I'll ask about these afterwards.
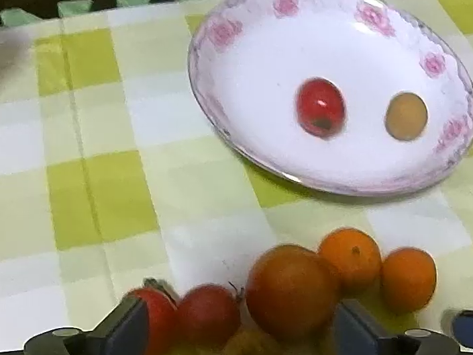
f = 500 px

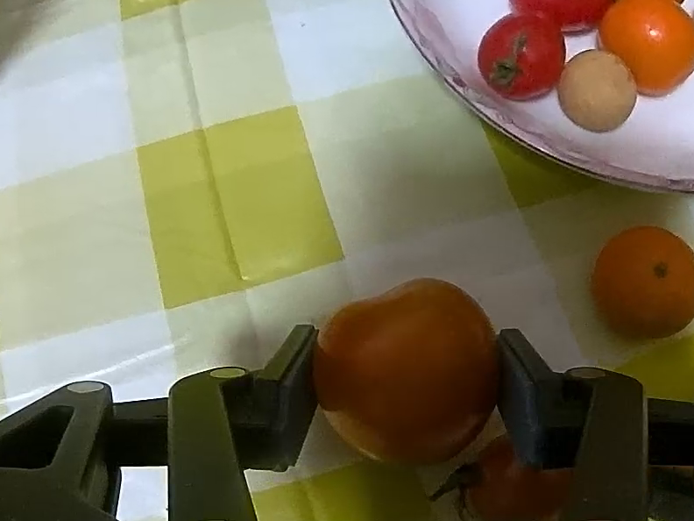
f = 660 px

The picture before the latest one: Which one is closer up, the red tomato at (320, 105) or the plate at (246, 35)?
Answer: The red tomato.
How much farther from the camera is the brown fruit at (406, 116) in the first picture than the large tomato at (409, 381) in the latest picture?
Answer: 16.4 cm.
